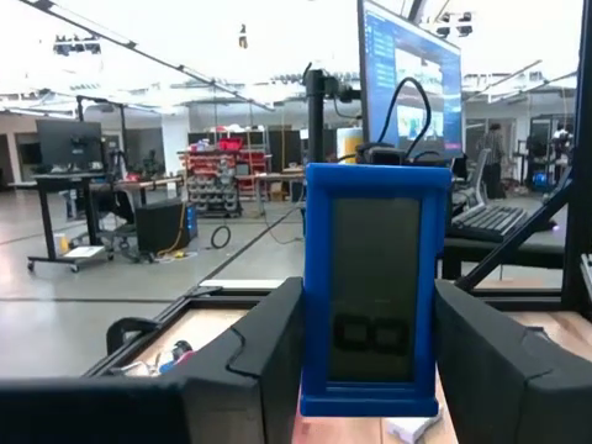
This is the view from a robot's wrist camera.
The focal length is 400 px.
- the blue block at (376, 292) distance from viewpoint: 96 mm.
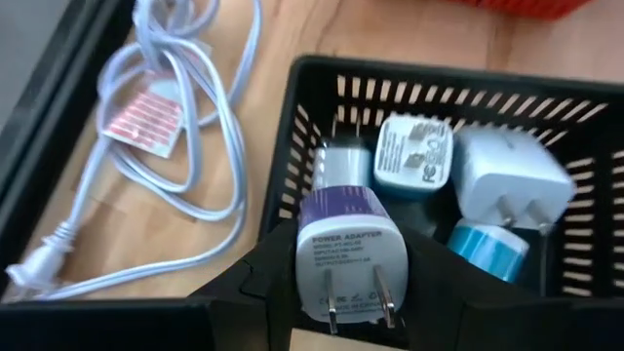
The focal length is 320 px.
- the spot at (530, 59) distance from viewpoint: 200 mm.
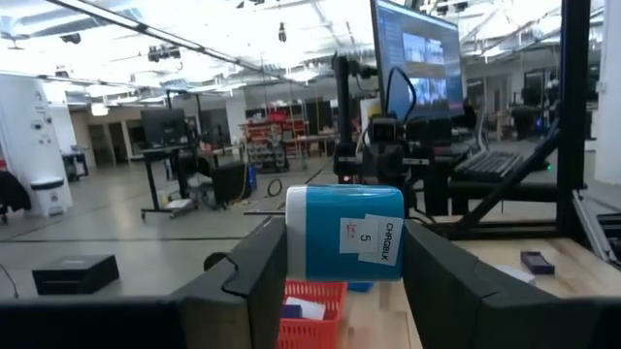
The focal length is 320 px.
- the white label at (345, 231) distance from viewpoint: 100 mm.
